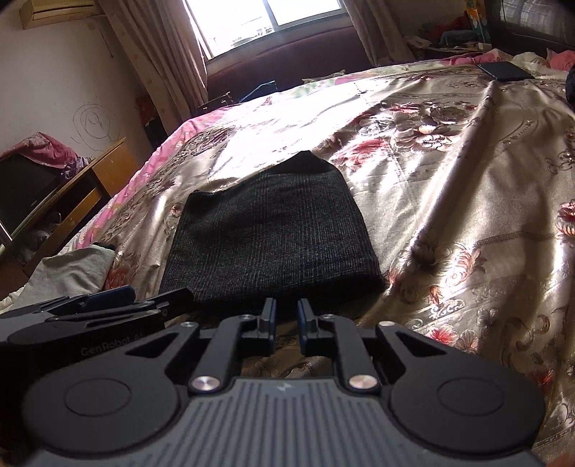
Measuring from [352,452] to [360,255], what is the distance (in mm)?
191

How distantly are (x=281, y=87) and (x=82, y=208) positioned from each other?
1.700 meters

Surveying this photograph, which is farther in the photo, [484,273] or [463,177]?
[463,177]

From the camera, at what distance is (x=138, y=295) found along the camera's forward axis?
0.340m

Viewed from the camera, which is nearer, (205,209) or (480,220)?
(480,220)

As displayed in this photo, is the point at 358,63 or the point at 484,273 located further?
the point at 358,63

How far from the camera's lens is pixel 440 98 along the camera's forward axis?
475mm

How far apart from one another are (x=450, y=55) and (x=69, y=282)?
1.949 m

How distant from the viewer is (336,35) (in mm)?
1631

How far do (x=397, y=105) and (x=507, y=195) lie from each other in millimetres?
376

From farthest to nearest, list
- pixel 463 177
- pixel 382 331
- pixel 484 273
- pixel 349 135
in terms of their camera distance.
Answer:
1. pixel 349 135
2. pixel 463 177
3. pixel 484 273
4. pixel 382 331

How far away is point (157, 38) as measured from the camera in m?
1.718

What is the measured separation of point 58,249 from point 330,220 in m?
1.265

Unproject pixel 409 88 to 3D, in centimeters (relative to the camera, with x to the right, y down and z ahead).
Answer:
(33.2, -40.0, 56.8)

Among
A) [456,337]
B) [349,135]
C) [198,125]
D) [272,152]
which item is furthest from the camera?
[198,125]

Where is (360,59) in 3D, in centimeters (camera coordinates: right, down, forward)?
(61.0, -142.4, 170.5)

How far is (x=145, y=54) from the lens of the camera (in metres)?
1.783

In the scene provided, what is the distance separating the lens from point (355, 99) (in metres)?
0.645

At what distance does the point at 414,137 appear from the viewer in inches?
15.10

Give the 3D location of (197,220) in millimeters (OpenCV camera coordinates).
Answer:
(-109, -27, 332)

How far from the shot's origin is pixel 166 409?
4.5cm

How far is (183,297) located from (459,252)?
0.224 metres

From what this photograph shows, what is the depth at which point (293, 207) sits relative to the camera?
299mm
